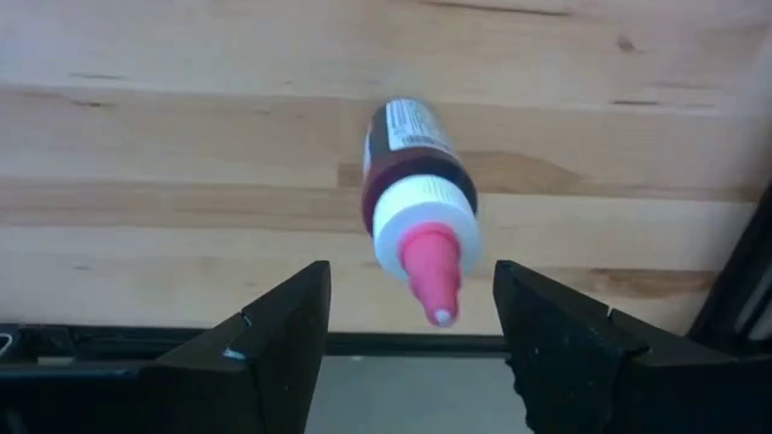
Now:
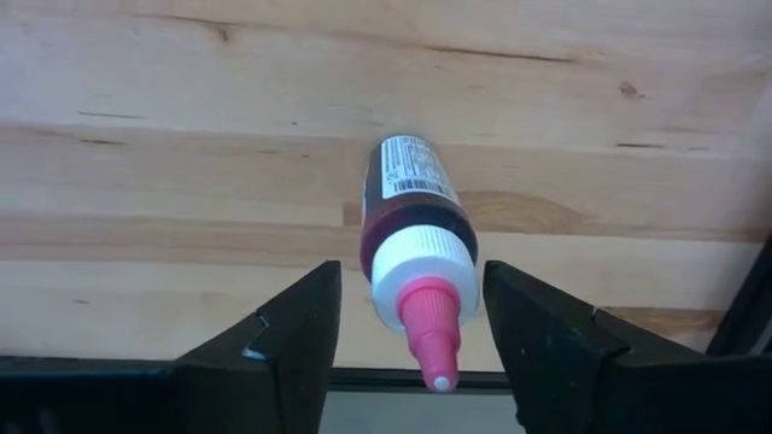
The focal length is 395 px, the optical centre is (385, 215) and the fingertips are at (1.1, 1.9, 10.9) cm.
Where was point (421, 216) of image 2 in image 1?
[424, 167]
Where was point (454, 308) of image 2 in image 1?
[455, 251]
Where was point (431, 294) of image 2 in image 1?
[433, 238]
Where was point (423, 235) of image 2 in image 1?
[426, 183]
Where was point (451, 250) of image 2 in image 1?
[453, 198]
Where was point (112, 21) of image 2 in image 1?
out of view
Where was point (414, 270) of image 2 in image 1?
[417, 216]
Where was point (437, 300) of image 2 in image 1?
[439, 244]
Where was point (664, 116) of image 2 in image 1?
[661, 72]
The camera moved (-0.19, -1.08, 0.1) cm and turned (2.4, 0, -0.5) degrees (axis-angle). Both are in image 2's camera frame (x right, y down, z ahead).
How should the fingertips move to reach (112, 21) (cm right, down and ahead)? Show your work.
Match in image 1: out of view, so can't triangulate
Estimated depth ≈ 15.5 cm
Right of the camera ≈ -10.9 cm
Down from the camera ≈ -7.8 cm
From the fingertips = (right, down, depth) - fingertips = (-10.9, -7.8, 15.5) - (1.1, 1.9, 10.9) = (-12.0, -9.7, 4.6) cm
Would the fingertips close on that exact spot? no
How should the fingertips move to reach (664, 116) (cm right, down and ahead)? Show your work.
Match in image 1: (661, 72)
Lens distortion: small
With the camera's turn undone = (661, 72) rotated by (-2.4, 0, 0.5) degrees = (658, 93)
Disparity in y = 93 - 116 = -23 px
Pixels from centre = 93 - 215 = -122 px
Depth = (focal length * move down - pixels from centre * move ahead) / disparity = (395 * (-1.08) - (-122) * 0.1) / (-23) = (-426.6 - (-12.2)) / (-23) = -414.4 / (-23) = 18.0 cm
Right of the camera ≈ 12.9 cm
Down from the camera ≈ -4.6 cm
From the fingertips = (right, down, depth) - fingertips = (12.9, -4.6, 18.0) - (1.1, 1.9, 10.9) = (11.8, -6.5, 7.1) cm
Would the fingertips close on that exact spot? no
